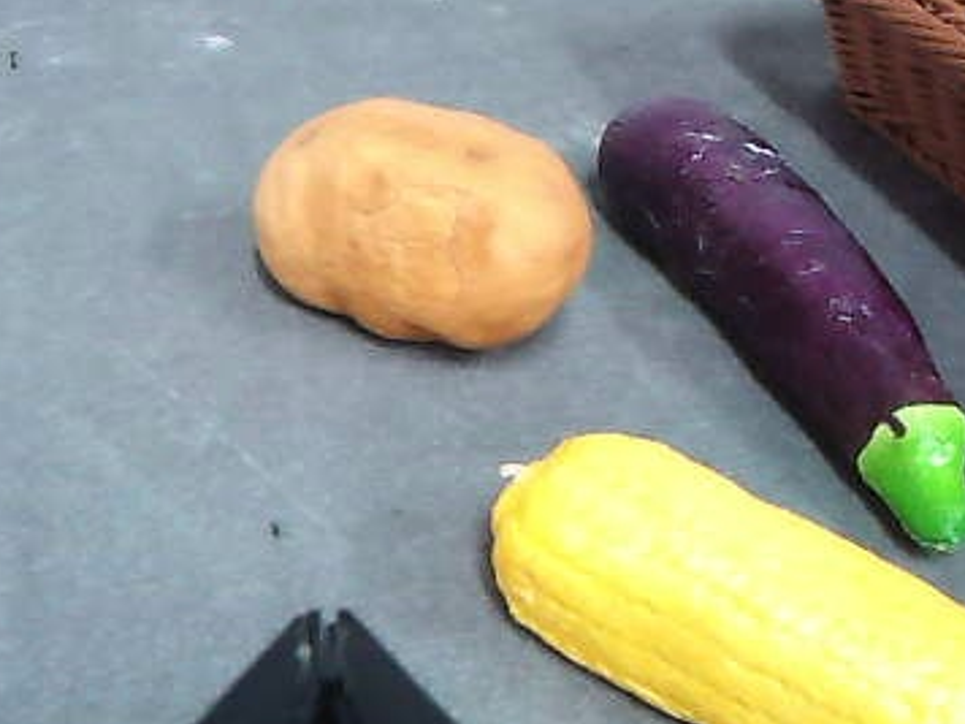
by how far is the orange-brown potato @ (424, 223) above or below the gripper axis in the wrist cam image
Up: 0.3 in.
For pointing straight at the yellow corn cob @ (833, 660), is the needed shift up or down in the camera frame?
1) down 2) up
1) down
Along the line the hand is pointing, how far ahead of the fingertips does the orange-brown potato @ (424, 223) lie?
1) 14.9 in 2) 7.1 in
2) 7.1 in
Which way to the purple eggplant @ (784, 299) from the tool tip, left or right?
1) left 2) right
2) right
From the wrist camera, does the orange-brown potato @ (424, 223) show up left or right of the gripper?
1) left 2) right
2) right
